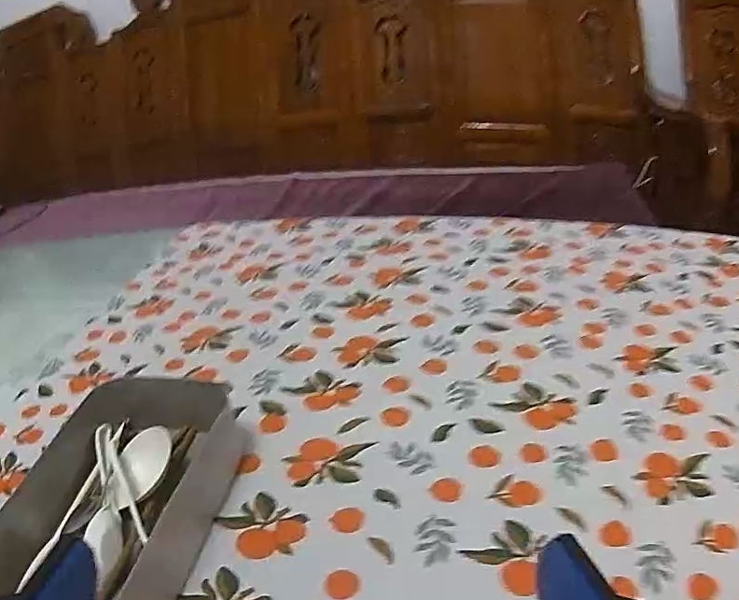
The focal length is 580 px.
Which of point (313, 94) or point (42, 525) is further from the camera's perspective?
point (313, 94)

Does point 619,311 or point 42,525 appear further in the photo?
point 619,311

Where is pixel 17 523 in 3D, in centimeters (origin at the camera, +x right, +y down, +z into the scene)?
(-23.3, 14.2, 30.7)

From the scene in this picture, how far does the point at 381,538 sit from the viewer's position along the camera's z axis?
33.1cm

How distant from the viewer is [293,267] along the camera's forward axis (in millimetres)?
678

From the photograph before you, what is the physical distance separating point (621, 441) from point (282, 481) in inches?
9.70

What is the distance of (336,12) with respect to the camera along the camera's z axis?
4.315 ft

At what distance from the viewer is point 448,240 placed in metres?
0.703

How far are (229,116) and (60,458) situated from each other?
1252 mm

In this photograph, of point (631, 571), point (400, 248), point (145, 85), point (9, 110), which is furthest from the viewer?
point (9, 110)

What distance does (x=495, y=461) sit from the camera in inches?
14.91

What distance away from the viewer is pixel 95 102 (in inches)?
60.31

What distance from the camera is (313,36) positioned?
134.4cm

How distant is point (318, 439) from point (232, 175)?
119.9 centimetres

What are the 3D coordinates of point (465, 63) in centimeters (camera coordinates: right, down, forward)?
(23.2, -56.4, 127.6)

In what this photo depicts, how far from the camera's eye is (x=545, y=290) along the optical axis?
57.4 centimetres

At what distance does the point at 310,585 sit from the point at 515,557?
12.3 cm

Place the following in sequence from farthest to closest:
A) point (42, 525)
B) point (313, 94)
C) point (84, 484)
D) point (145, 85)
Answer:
point (145, 85)
point (313, 94)
point (84, 484)
point (42, 525)

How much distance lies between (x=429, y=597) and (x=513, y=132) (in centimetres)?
118.3

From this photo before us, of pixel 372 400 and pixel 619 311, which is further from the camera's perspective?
pixel 619 311

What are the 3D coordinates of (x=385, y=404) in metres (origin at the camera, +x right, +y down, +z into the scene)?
(0.013, 0.081, 0.442)

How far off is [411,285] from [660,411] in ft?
0.961

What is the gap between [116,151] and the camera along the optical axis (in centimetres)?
155.5
